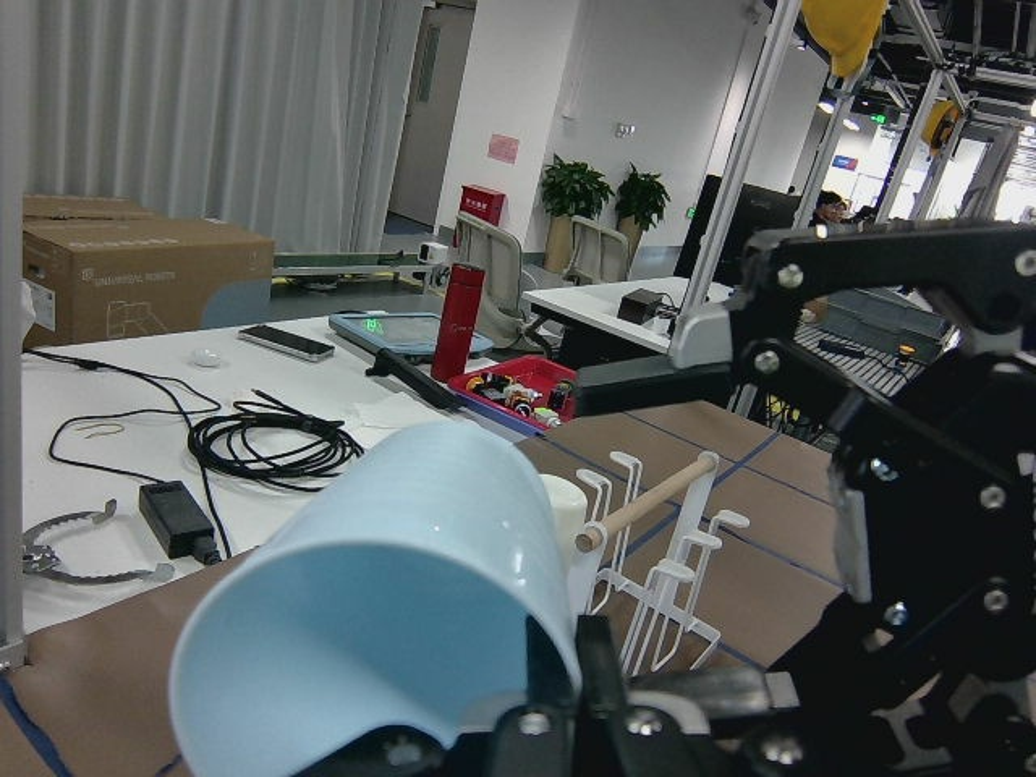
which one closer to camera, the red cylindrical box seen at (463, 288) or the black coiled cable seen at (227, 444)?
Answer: In this photo, of the red cylindrical box seen at (463, 288) and the black coiled cable seen at (227, 444), the one closer to the camera is the black coiled cable.
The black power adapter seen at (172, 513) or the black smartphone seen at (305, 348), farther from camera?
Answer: Checking the black power adapter seen at (172, 513) against the black smartphone seen at (305, 348), the farther from the camera turns out to be the black smartphone.
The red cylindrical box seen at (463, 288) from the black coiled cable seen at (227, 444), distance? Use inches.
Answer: Between the red cylindrical box seen at (463, 288) and the black coiled cable seen at (227, 444), the distance is 20.7 inches.
